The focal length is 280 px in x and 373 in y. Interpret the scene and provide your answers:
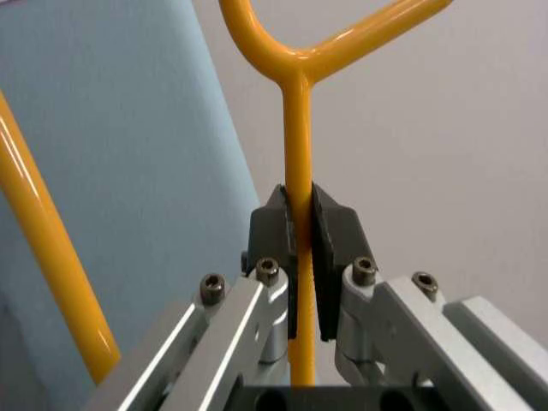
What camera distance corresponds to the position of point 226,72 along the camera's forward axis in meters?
0.56

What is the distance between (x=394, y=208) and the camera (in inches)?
22.91

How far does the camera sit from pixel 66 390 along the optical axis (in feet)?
1.33

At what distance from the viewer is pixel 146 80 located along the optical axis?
0.42m

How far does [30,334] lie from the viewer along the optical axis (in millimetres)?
395

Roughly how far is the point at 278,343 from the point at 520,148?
2.509 feet

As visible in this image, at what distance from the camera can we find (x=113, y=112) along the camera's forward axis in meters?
0.42

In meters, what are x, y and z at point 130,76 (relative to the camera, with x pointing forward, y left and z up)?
(0.421, 0.216, 0.150)

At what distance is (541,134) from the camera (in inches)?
23.94

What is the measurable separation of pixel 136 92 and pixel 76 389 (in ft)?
1.13

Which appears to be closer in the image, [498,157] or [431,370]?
[431,370]

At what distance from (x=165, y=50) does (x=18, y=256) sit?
31.2 centimetres

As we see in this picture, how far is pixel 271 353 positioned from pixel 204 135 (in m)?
0.39

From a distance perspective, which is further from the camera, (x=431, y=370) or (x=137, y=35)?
(x=137, y=35)

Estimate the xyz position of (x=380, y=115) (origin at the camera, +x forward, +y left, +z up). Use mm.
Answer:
(579, -228, 145)

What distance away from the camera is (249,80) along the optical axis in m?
0.56

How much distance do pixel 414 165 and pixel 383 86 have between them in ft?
0.47

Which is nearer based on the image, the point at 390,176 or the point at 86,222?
the point at 86,222

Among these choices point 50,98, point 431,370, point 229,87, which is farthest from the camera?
point 229,87

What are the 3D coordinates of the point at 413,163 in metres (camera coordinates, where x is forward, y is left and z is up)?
(0.586, -0.302, 0.069)

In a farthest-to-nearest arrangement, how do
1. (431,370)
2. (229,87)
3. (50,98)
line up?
(229,87) → (50,98) → (431,370)

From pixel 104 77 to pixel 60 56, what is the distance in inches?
2.55

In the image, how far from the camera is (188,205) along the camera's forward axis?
434 mm
